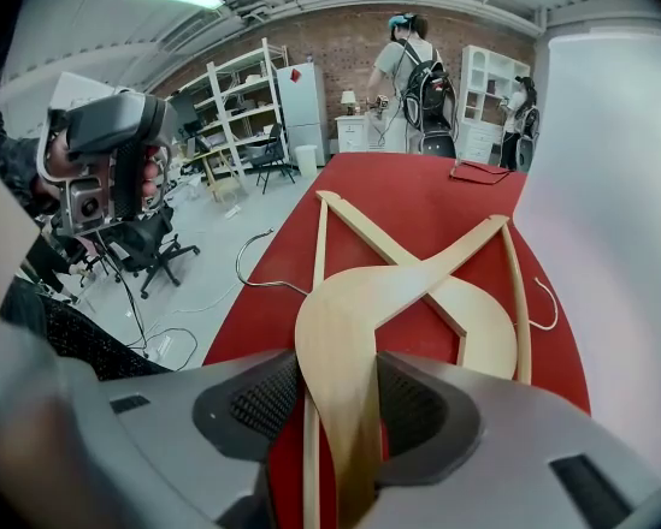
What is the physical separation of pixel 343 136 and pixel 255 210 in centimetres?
171.1

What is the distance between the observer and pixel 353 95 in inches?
87.00

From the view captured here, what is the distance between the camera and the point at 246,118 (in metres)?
2.900

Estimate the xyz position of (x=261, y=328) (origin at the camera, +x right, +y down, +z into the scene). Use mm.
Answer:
(-58, 54, 145)

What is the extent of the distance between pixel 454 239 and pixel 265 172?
370.0 cm

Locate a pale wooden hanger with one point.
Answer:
[342,316]

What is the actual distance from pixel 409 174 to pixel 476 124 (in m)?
3.069

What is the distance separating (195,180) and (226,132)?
3.587 feet

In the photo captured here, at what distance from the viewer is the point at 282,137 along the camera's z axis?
265.3 centimetres

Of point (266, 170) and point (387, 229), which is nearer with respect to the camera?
point (387, 229)

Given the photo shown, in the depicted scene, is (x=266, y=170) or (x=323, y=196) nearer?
(x=323, y=196)

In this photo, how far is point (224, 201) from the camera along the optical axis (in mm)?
2443

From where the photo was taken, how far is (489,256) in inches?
6.38

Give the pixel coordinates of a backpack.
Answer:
(413, 65)

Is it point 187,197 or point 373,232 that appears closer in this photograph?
point 373,232

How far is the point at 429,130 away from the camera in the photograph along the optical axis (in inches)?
38.34

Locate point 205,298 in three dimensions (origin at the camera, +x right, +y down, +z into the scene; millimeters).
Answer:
(-982, 269, 1273)

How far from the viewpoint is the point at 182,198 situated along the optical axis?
2.774m

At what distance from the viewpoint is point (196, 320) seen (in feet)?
3.746
